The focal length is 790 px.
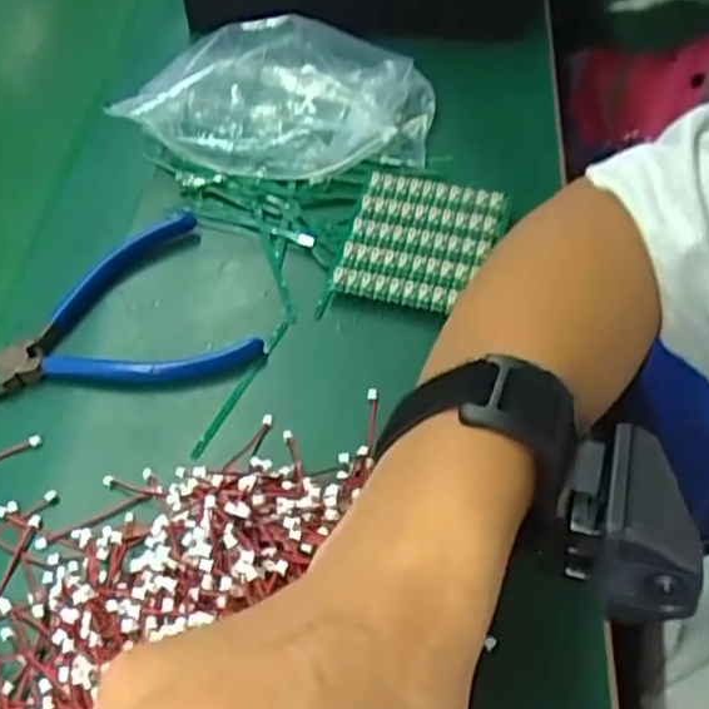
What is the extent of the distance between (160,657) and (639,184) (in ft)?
0.822

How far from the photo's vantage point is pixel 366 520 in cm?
21.7

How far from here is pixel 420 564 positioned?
7.81 inches

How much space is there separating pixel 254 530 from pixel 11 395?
0.157 meters

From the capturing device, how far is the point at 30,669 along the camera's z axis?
0.983 ft

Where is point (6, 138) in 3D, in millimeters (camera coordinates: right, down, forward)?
(-524, -325, 1157)

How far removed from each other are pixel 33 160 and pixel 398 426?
1102 millimetres

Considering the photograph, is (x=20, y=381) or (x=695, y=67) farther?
(x=695, y=67)

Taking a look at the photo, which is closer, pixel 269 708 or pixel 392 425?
pixel 269 708

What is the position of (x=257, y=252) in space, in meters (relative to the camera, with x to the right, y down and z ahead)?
(-0.055, -0.057, 0.439)

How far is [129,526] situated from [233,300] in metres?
0.138

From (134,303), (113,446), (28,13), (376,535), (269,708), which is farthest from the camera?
(28,13)

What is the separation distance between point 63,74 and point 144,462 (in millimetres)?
917

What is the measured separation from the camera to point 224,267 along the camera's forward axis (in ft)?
1.430

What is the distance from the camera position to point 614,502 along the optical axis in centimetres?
23.5

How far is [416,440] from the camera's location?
9.41 inches

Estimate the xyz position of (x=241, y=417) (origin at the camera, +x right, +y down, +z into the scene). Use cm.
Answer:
(-5.5, 3.1, 37.9)

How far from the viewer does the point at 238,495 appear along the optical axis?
0.326m

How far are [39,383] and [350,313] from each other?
0.162m

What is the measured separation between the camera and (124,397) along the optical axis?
0.384 meters

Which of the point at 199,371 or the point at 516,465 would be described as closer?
the point at 516,465

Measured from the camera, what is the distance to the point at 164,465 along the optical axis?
356mm

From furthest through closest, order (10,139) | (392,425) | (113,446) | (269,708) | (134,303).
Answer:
(10,139) → (134,303) → (113,446) → (392,425) → (269,708)
